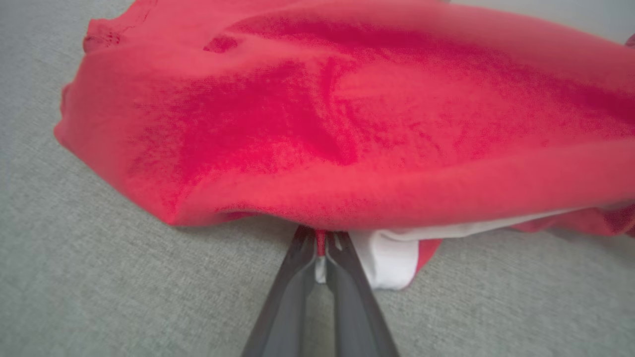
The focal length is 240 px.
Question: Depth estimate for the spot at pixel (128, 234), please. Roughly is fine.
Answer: It's roughly 4 in from the lens.

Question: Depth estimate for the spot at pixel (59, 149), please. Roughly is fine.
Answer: It's roughly 5 in from the lens.

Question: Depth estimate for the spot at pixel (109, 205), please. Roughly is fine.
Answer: It's roughly 4 in from the lens.

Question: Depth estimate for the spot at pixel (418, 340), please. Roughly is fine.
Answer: It's roughly 3 in from the lens.

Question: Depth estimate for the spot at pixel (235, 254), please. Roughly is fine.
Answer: It's roughly 4 in from the lens.

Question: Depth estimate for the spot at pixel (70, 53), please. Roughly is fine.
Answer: It's roughly 6 in from the lens.

